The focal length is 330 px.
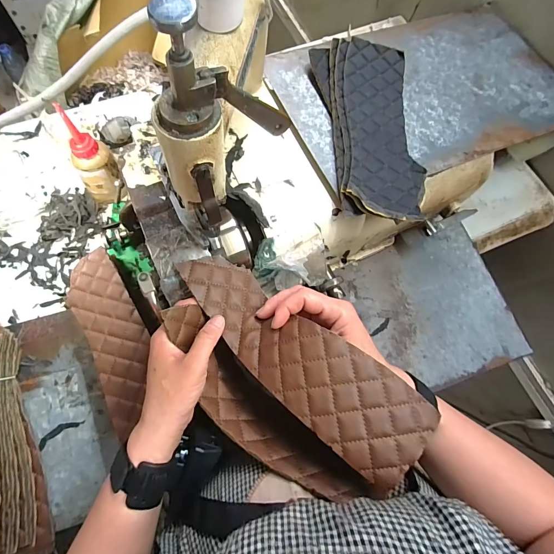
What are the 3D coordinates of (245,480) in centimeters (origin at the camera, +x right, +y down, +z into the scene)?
(-3.2, 18.2, 32.0)

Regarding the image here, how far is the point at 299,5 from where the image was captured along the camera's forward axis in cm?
92.2

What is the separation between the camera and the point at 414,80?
453 mm

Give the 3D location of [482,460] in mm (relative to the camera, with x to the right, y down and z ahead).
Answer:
(173, 153, 325)

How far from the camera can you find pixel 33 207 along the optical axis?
1.460ft

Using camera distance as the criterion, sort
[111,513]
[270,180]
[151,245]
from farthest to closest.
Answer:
1. [270,180]
2. [151,245]
3. [111,513]

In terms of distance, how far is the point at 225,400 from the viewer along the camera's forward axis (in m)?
0.342

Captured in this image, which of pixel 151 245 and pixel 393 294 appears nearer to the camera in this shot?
pixel 151 245

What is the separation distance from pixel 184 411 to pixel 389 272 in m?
0.366

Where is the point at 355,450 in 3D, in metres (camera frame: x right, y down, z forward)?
(0.059, 0.133, 0.285)

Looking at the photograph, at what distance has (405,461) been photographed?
0.284 metres

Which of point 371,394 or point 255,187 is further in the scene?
point 255,187

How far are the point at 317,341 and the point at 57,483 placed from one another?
1.215ft

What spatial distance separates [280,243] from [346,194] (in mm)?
93

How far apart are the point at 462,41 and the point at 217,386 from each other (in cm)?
59.7

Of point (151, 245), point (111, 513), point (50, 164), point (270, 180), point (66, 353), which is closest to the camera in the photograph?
point (111, 513)

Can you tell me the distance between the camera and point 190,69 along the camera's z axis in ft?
0.566

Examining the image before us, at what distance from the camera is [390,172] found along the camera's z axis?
374mm

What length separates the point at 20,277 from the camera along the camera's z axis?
0.440 metres

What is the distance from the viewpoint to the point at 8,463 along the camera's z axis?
0.354 meters

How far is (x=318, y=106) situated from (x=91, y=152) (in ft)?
1.008

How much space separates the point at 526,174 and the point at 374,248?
0.981 feet

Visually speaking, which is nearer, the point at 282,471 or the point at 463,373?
the point at 282,471
